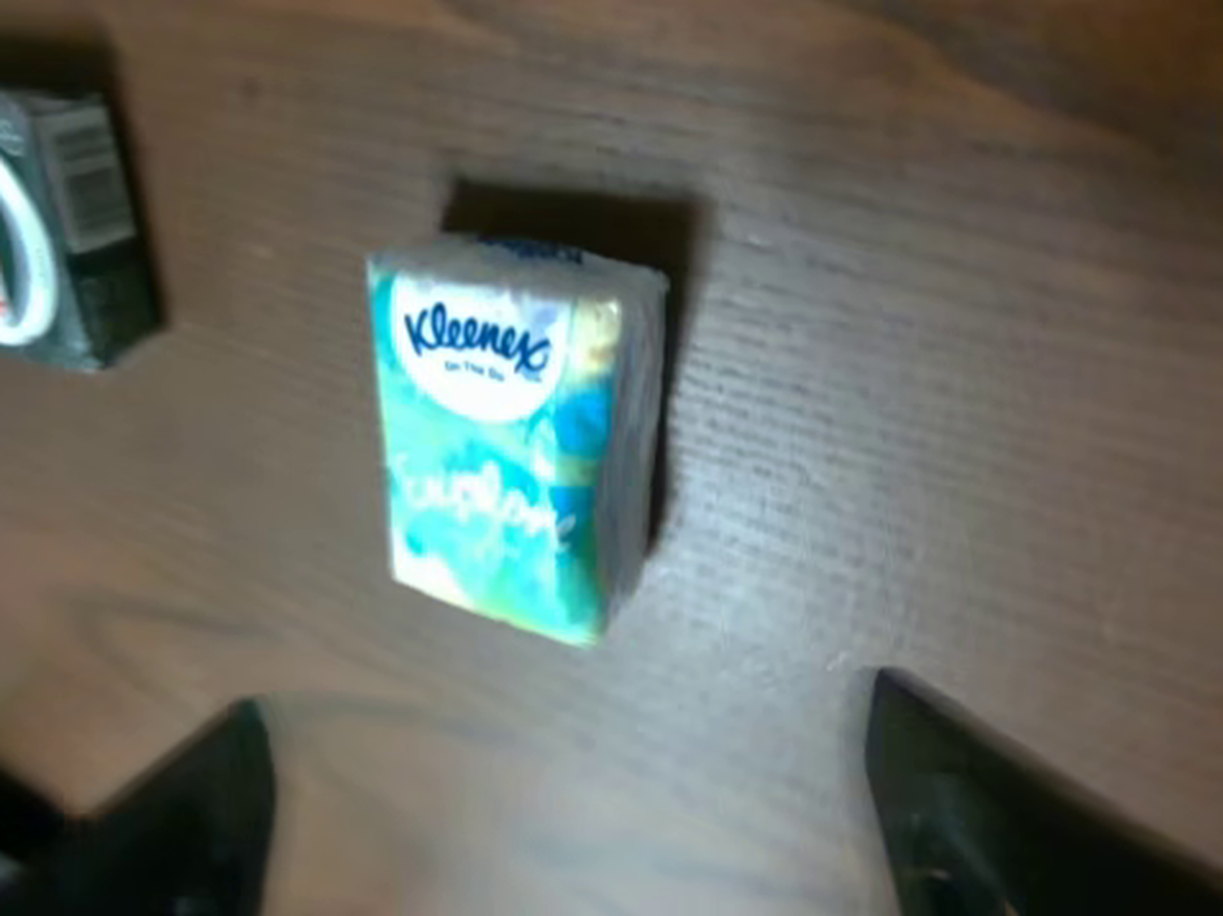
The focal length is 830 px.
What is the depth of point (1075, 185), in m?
0.12
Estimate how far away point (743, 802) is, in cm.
21.1
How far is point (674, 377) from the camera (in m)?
0.17
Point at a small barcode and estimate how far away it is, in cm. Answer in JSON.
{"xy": [90, 188], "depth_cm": 19.1}
